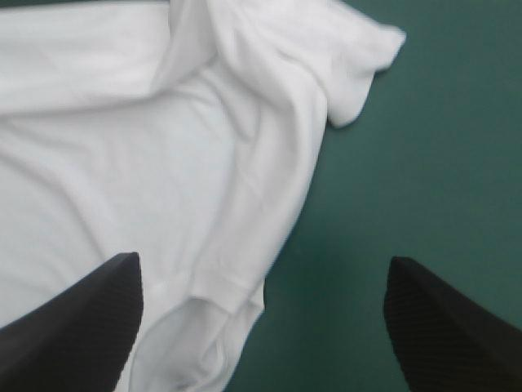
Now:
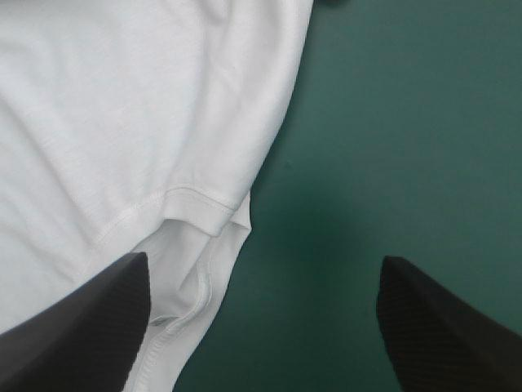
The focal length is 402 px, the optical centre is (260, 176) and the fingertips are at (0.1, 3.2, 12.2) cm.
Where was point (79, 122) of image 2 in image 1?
[123, 210]
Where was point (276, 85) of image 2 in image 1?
[293, 194]
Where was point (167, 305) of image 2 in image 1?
[189, 372]
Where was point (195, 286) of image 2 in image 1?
[214, 356]
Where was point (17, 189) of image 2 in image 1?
[66, 263]
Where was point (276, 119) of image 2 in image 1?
[291, 221]
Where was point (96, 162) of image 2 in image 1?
[135, 243]
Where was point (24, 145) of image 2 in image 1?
[75, 225]
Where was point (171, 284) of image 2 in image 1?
[195, 353]
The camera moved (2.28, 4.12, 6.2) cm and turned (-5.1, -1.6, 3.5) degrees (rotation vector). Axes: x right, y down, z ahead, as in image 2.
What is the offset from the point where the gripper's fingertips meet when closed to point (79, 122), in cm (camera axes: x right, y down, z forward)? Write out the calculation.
Match in image 1: (123, 210)
Lens distortion: small
With the camera's turn undone = (123, 210) rotated by (5.1, 1.6, -3.5) degrees = (137, 182)
Shift in y = 182 - 122 = 60 px
Pixels from centre = 182 - 176 = 6 px
Depth = (focal length * move down - pixels from centre * move ahead) / shift = (402 * 4.12 - 6 * 6.2) / 60 = (1656.24 - 37.2) / 60 = 1619.04 / 60 = 27.0 cm
Right of the camera ≈ -12.0 cm
Down from the camera ≈ -3.6 cm
From the fingertips = (right, down, depth) - fingertips = (-12.0, -3.6, 27.0) - (0.1, 3.2, 12.2) = (-12.1, -6.8, 14.8) cm
Between the fingers? no
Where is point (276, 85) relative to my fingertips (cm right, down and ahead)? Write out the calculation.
Match in image 1: (293, 194)
Lens distortion: small
With the camera's turn undone = (293, 194) rotated by (5.1, 1.6, -3.5) degrees = (304, 156)
Shift in y = 156 - 85 = 71 px
Pixels from centre = 156 - 176 = -20 px
Depth = (focal length * move down - pixels from centre * move ahead) / shift = (402 * 4.12 - (-20) * 6.2) / 71 = (1656.24 - (-124)) / 71 = 1780.24 / 71 = 25.1 cm
Right of the camera = (x - centre x) * depth / focal length = (276 - 260) * 25.1 / 402 = 1.0 cm
Down from the camera = (y - centre y) * depth / focal length = (85 - 176) * 25.1 / 402 = -5.7 cm
From the fingertips = (right, down, depth) - fingertips = (1.0, -5.7, 25.1) - (0.1, 3.2, 12.2) = (0.9, -8.9, 12.9) cm
Between the fingers? no
